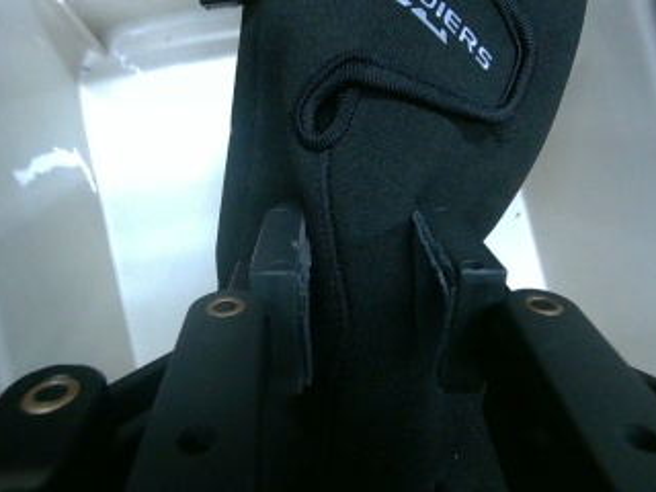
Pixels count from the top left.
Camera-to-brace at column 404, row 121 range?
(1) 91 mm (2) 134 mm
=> 1
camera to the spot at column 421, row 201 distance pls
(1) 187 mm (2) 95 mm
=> 2
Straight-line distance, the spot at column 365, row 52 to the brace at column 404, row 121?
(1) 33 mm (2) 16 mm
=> 2
